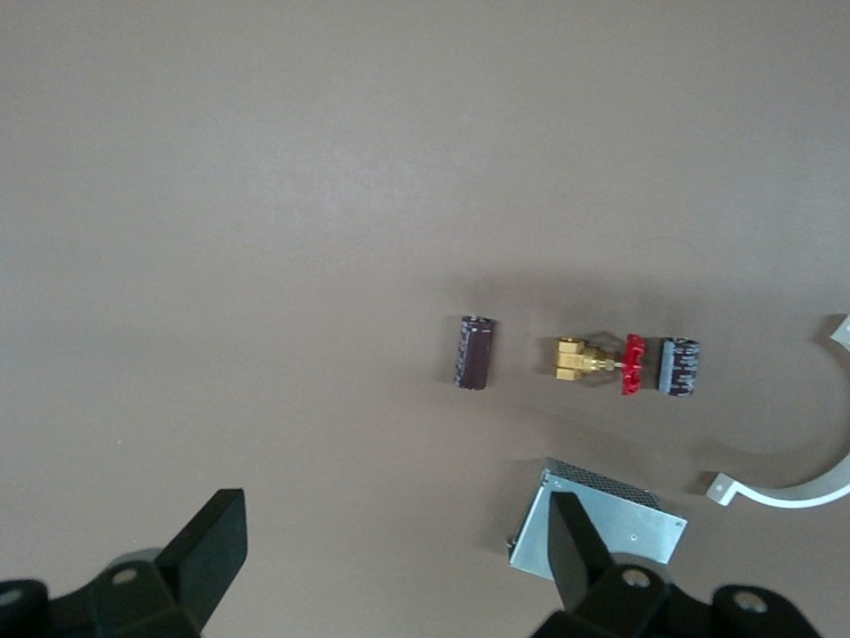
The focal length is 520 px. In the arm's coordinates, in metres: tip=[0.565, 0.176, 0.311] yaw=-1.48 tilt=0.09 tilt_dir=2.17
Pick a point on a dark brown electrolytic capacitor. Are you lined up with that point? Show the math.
Dark brown electrolytic capacitor: pixel (476, 328)
Going straight down, the gripper lands at: (447, 345)
Offset right in the picture ≈ 0.027 m
Offset up in the picture ≈ 0.020 m
Picture right, in the arm's axes = (cos(yaw), sin(yaw)) = (cos(-1.48), sin(-1.48)) = (0.091, -0.996)
Picture up, in the arm's axes = (-sin(yaw), cos(yaw)) = (0.996, 0.091)
Move = offset right · picture right + offset up · picture up = 0.027 · (0.091, -0.996) + 0.020 · (0.996, 0.091) = (0.022, -0.025) m
New position = tip + move = (0.565, 0.176) + (0.022, -0.025) = (0.587, 0.151) m
Distance to move = √(0.022² + (-0.025)²) = 0.033 m
Lined up (within 0.02 m)? 0.033 ≥ 0.02, so no
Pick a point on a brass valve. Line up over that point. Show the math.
Brass valve: pixel (577, 359)
Going straight down, the gripper lands at: (447, 345)
Offset right in the picture ≈ 0.115 m
Offset up in the picture ≈ -0.008 m
Picture right, in the arm's axes = (cos(yaw), sin(yaw)) = (cos(-1.48), sin(-1.48)) = (0.091, -0.996)
Picture up, in the arm's axes = (-sin(yaw), cos(yaw)) = (0.996, 0.091)
Move = offset right · picture right + offset up · picture up = 0.115 · (0.091, -0.996) + (-0.008) · (0.996, 0.091) = (0.002, -0.115) m
New position = tip + move = (0.565, 0.176) + (0.002, -0.115) = (0.567, 0.061) m
Distance to move = √(0.002² + (-0.115)²) = 0.115 m
Lined up to begin with (within 0.02 m)? 0.115 ≥ 0.02, so no
